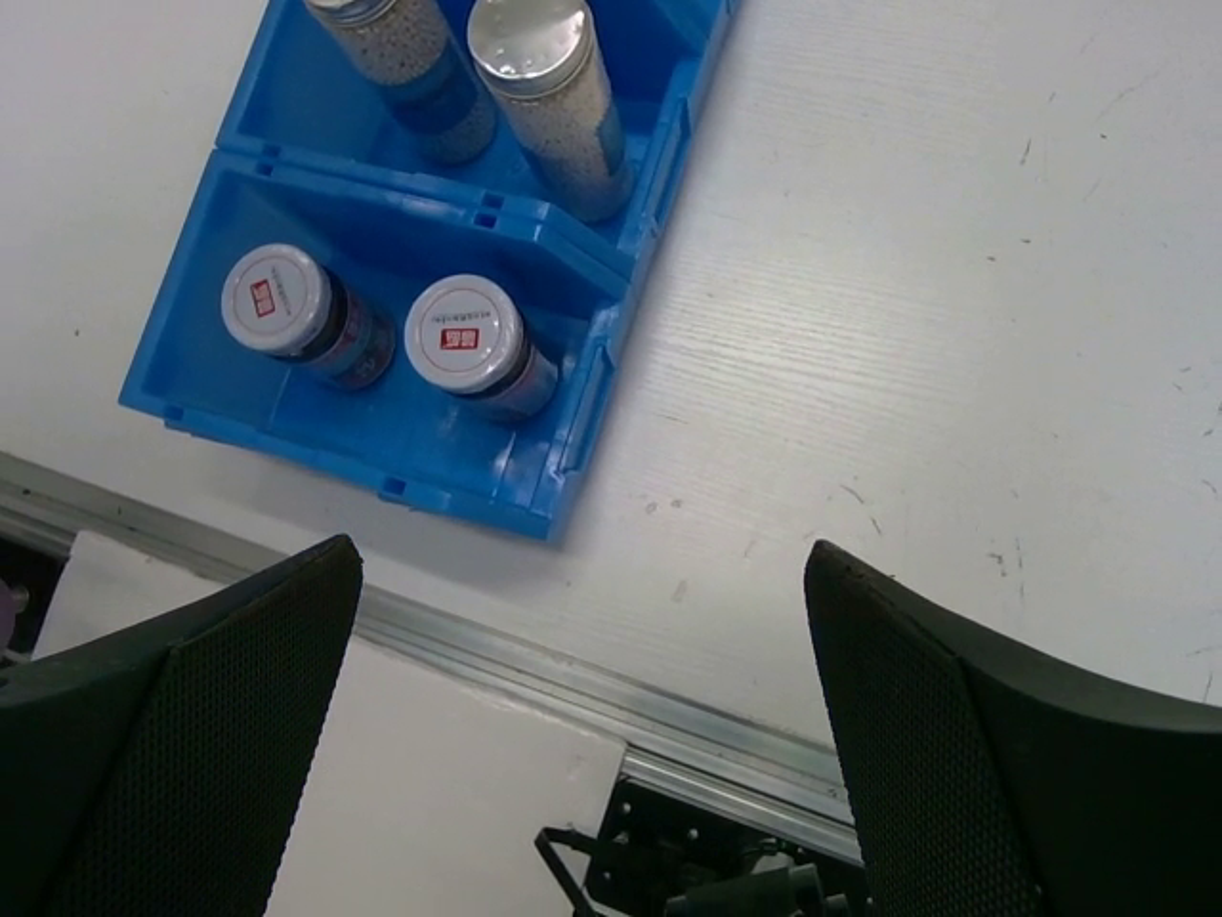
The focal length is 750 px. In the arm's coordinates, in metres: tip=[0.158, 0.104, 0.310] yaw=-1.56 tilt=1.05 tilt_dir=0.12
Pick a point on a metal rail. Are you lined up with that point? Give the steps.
Metal rail: at (575, 669)
Spot straight below the gripper: (697, 572)
Offset right in the picture: about -0.074 m
Offset up in the picture: about -0.057 m
Picture right, in the arm's axes = (cos(yaw), sin(yaw)) = (cos(-1.56), sin(-1.56)) = (0.011, -1.000)
Picture up, in the arm's axes = (-sin(yaw), cos(yaw)) = (1.000, 0.011)
Move = offset right * picture right + offset up * picture up = -0.074 * (0.011, -1.000) + (-0.057) * (1.000, 0.011) = (-0.058, 0.073) m
New position = tip + move = (0.158, 0.104) + (-0.058, 0.073) = (0.100, 0.177) m
Length of the move = sqrt((-0.058)^2 + 0.073^2) = 0.093 m
Lined up (within 0.02 m)? 0.093 >= 0.02, so no
